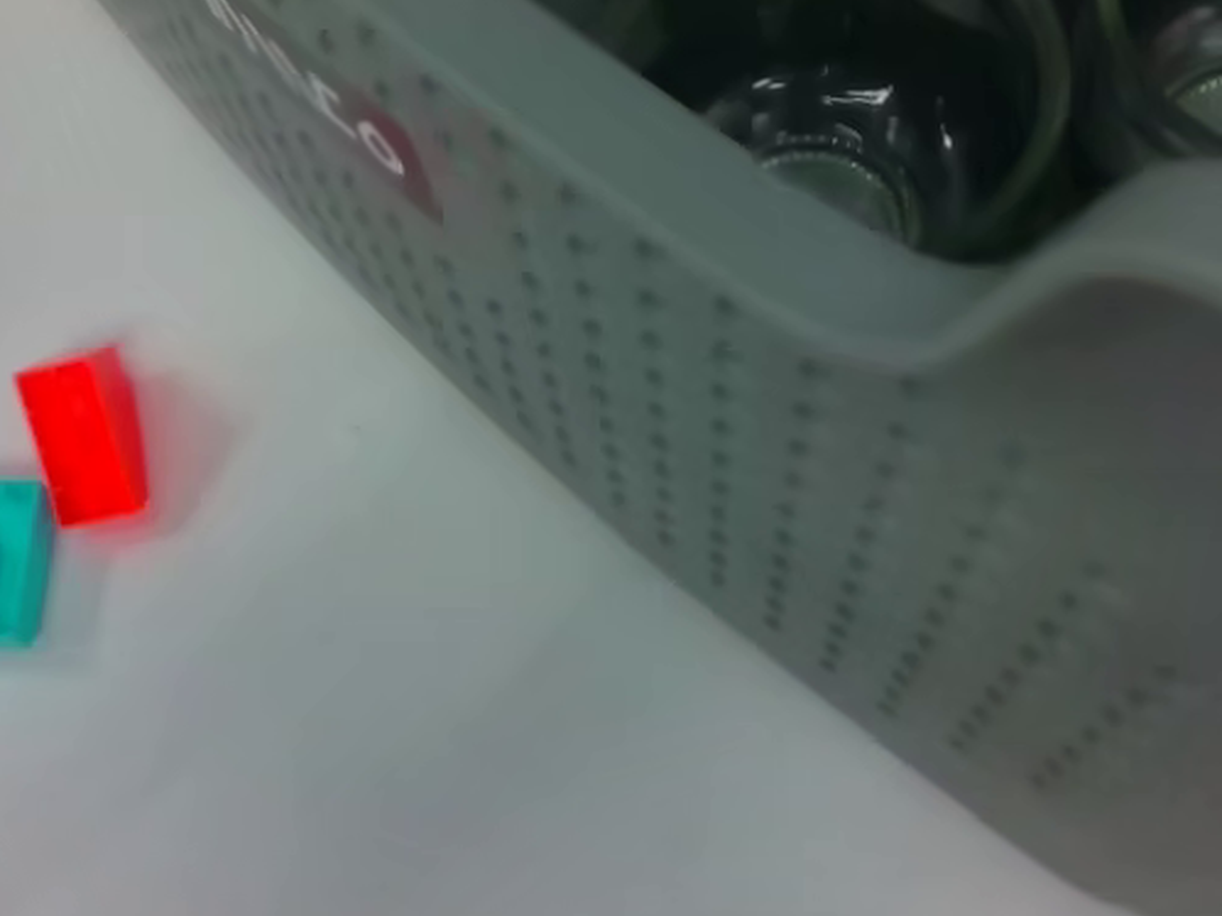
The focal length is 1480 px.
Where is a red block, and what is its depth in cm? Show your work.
Location: (82, 410)
Edge pixels: (67, 361), (109, 517)
Size in the image = sqrt((109 - 67)^2 + (517 - 361)^2) = 162 px
Physical size ≈ 3.0 cm
Depth = focal length * physical size / size in the image = 1480 * 3.0 / 162 = 27.4 cm
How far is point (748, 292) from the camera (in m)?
0.116
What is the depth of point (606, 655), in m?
0.265
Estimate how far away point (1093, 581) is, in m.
0.123
